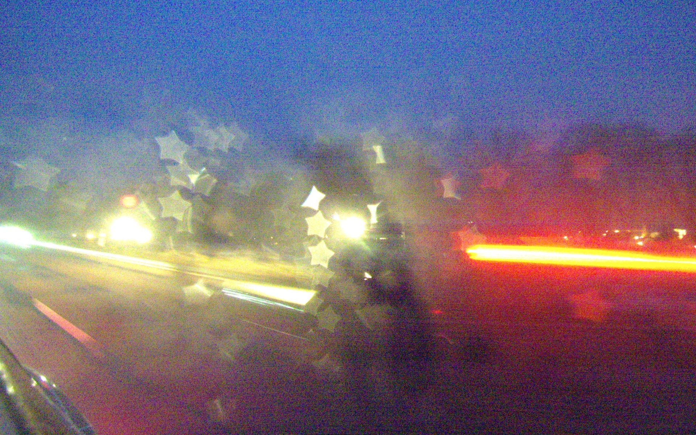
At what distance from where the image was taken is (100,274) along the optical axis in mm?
10834

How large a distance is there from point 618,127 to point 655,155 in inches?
239

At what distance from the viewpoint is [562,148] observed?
57.0 m

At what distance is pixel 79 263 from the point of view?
552 inches

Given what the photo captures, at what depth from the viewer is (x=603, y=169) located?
4456 centimetres

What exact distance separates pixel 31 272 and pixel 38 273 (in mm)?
701

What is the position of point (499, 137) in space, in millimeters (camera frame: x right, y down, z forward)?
(22377, -10850, 51516)

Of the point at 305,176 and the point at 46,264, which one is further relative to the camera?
the point at 305,176

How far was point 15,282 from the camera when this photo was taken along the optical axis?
31.9ft

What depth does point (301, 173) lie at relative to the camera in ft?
198

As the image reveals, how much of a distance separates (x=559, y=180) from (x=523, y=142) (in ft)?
30.0

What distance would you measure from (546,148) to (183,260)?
189 ft

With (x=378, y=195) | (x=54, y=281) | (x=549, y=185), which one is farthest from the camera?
(x=378, y=195)

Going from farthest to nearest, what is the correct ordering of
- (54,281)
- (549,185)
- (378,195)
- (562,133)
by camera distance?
(378,195) → (562,133) → (549,185) → (54,281)

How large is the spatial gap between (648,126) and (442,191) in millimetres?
28688

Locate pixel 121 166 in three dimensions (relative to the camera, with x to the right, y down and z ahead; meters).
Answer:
(-11.08, -2.44, 18.14)

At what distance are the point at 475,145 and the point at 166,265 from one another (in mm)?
53720

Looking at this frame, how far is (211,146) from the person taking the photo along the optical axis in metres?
3.02

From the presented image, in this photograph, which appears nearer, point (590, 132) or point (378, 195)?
point (590, 132)

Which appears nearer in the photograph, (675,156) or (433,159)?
(675,156)

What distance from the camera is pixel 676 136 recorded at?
42599 millimetres

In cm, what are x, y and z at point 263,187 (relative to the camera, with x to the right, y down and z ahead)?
(-1696, -597, 7788)

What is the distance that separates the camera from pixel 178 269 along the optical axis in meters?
11.2
